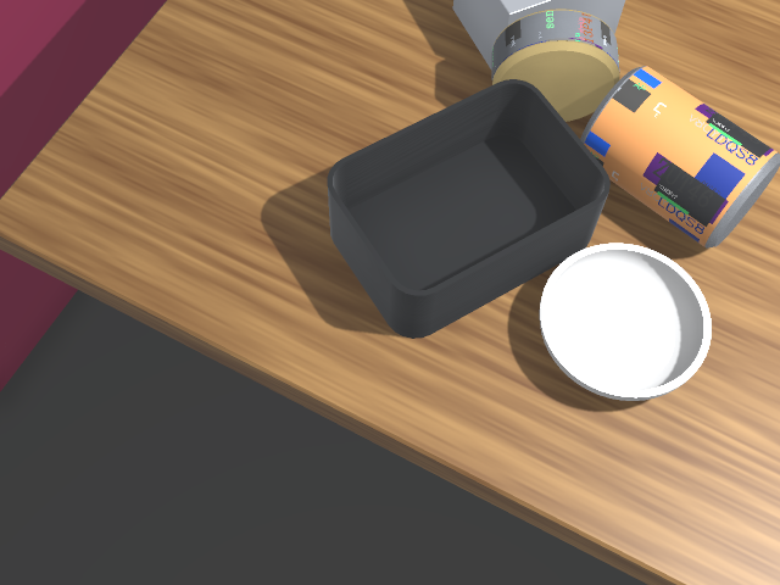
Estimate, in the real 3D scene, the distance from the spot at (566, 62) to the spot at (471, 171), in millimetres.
97 millimeters
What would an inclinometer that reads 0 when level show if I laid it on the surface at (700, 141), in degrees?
13 deg
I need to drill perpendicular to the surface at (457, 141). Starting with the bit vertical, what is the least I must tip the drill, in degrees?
90 deg
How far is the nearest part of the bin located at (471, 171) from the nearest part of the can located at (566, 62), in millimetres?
8 millimeters
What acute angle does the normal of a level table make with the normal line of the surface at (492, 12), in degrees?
90 deg
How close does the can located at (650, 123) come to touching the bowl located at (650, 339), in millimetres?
24 millimeters
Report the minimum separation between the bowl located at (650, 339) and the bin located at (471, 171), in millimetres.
9 millimeters
